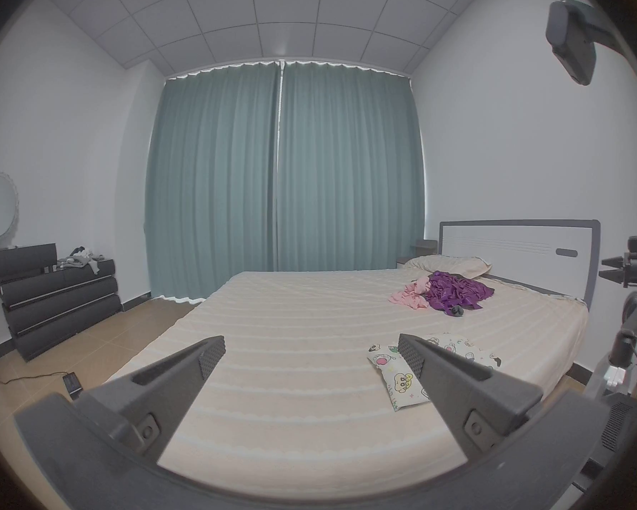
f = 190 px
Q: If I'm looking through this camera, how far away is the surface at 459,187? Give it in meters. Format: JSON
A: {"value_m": 1.455}
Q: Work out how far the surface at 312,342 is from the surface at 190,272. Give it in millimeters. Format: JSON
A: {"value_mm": 1907}
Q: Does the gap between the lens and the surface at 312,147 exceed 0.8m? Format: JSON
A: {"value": true}
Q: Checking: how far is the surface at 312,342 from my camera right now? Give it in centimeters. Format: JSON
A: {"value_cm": 56.9}
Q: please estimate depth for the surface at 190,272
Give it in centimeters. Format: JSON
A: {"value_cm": 183.3}
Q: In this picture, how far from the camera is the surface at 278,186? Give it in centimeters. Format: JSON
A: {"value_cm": 177.9}
